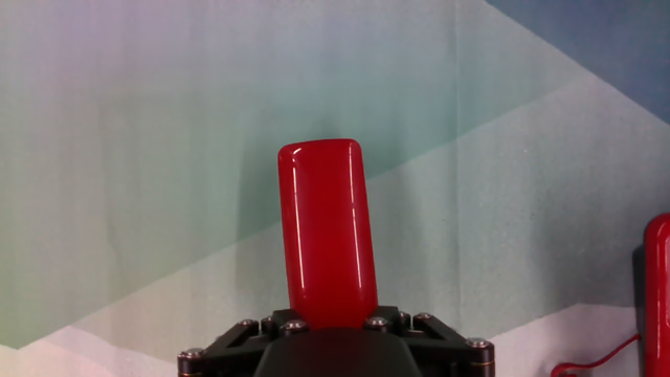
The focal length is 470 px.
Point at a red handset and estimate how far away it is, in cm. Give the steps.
Position in the image: (321, 176)
Edge pixels: (284, 239), (370, 230)
Apparent size = √((370 - 284)² + (239 - 230)²) = 86 px
Actual size ≈ 3.3 cm
Depth = focal length × actual size / apparent size = 470 × 3.3 / 86 = 18.0 cm
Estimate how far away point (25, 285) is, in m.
0.294
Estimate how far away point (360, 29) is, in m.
0.281
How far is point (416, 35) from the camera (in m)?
0.281
